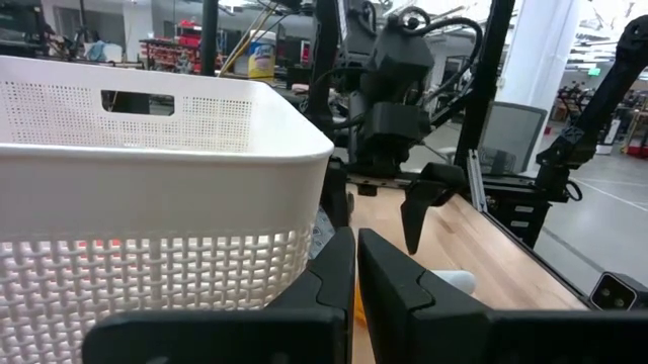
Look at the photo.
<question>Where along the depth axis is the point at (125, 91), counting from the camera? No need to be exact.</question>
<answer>38 cm</answer>
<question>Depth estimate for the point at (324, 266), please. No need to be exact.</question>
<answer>8 cm</answer>
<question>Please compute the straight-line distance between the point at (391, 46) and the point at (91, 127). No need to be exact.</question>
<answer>36 cm</answer>
